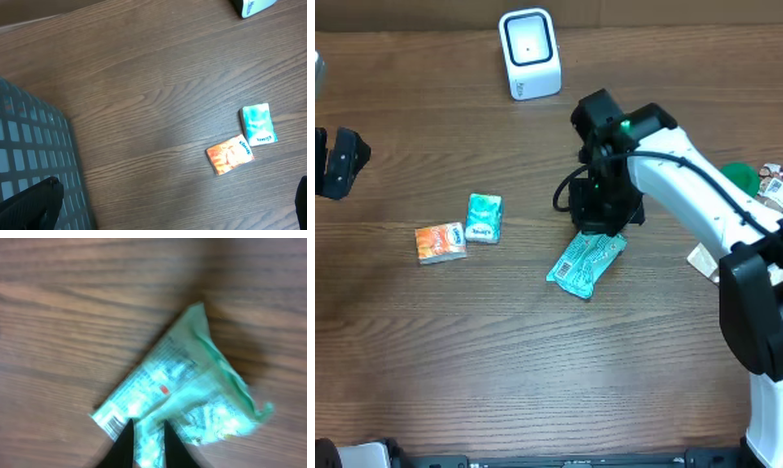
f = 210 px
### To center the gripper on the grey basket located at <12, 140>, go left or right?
Left.

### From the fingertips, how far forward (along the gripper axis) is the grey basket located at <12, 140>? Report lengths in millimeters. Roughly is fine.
132 mm.

